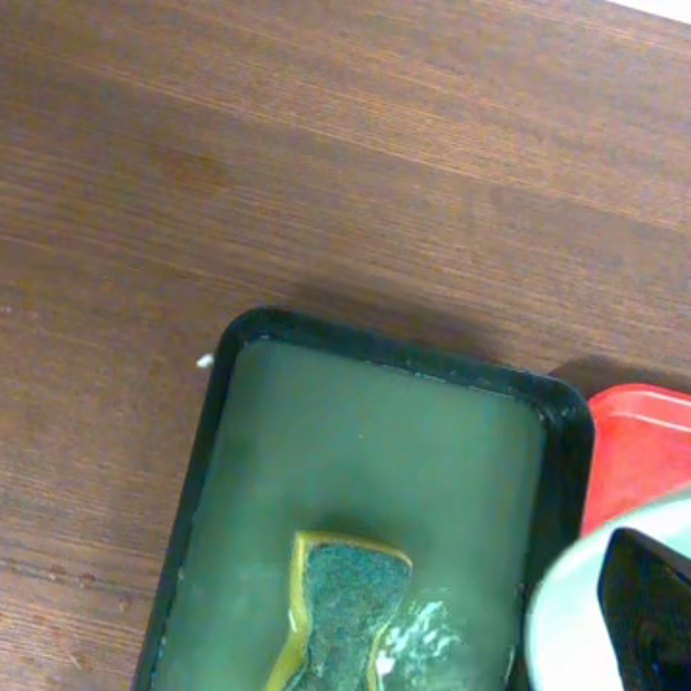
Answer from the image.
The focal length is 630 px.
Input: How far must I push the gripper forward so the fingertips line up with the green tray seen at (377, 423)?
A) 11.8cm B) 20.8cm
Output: B
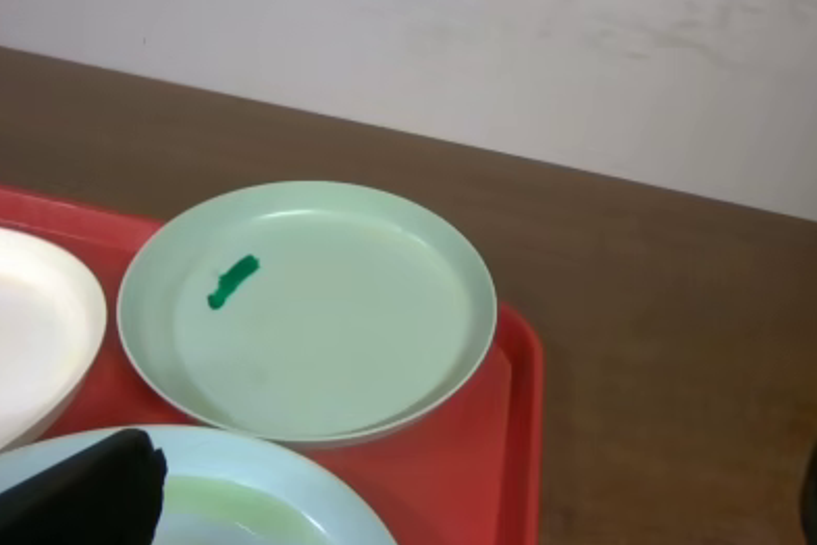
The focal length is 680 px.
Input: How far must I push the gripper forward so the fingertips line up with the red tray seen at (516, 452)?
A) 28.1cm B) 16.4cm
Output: B
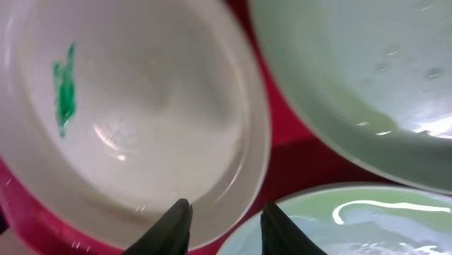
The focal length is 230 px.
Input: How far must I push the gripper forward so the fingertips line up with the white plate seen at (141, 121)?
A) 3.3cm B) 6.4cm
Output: B
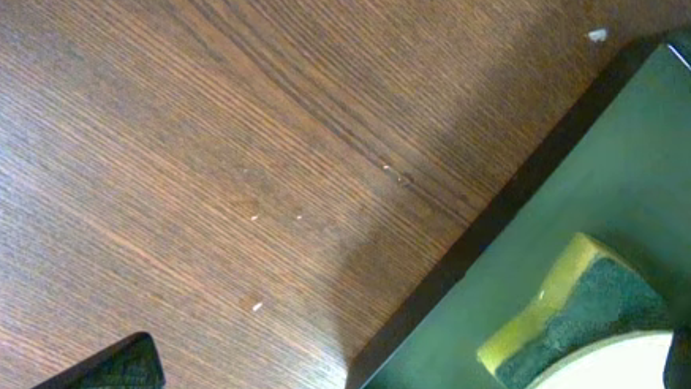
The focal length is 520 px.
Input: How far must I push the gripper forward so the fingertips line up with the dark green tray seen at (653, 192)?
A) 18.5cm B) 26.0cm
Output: A
